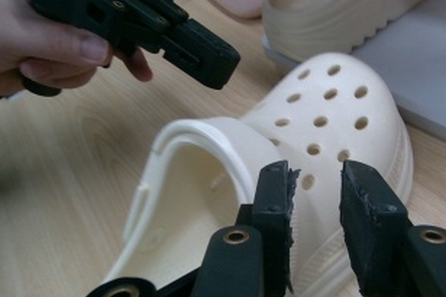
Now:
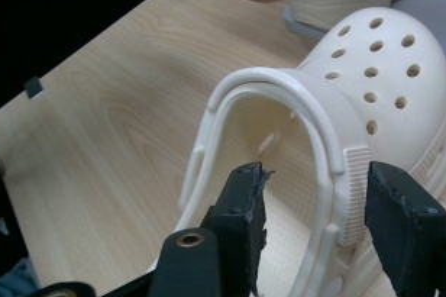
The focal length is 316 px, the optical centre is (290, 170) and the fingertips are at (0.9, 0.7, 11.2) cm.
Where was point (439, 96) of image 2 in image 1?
[383, 152]
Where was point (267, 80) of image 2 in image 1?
[202, 135]
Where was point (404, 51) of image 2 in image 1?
[356, 102]
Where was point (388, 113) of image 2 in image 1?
[328, 167]
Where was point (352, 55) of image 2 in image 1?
[306, 101]
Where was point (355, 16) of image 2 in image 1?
[316, 60]
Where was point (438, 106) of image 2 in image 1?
[380, 162]
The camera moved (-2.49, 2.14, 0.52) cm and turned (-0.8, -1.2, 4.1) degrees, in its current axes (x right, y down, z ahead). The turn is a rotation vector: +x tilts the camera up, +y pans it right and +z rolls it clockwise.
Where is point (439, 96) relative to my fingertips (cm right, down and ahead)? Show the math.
Match in image 1: (383, 152)
Lens distortion: small
With the camera's turn undone = (383, 152) rotated by (0.8, 1.2, -4.1) degrees = (389, 141)
Shift in x = 389 - 439 = -50 px
Pixels from centre = 389 - 290 = 99 px
Depth = (focal length · move right - pixels from centre · move ahead) / shift = (316 · (-2.49) - 99 · 0.52) / (-50) = (-786.84 - 51.48) / (-50) = -838.32 / (-50) = 16.8 cm
Right of the camera = (x - centre x) · depth / focal length = (439 - 290) · 16.8 / 316 = 7.9 cm
Down from the camera = (y - centre y) · depth / focal length = (96 - 170) · 16.8 / 316 = -3.9 cm
Offset = (right, down, depth) - fingertips = (7.9, -3.9, 16.8) - (0.9, 0.7, 11.2) = (7.0, -4.6, 5.6) cm
Between the fingers? no
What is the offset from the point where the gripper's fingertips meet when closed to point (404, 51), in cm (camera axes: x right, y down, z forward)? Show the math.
Match in image 1: (356, 102)
Lens distortion: small
With the camera's turn undone = (356, 102) rotated by (0.8, 1.2, -4.1) degrees = (358, 92)
Shift in x = 358 - 404 = -46 px
Pixels from centre = 358 - 290 = 68 px
Depth = (focal length · move right - pixels from centre · move ahead) / shift = (316 · (-2.49) - 68 · 0.52) / (-46) = (-786.84 - 35.36) / (-46) = -822.2 / (-46) = 17.9 cm
Right of the camera = (x - centre x) · depth / focal length = (404 - 290) · 17.9 / 316 = 6.5 cm
Down from the camera = (y - centre y) · depth / focal length = (51 - 170) · 17.9 / 316 = -6.7 cm
Offset = (right, down, depth) - fingertips = (6.5, -6.7, 17.9) - (0.9, 0.7, 11.2) = (5.6, -7.4, 6.7) cm
Between the fingers? no
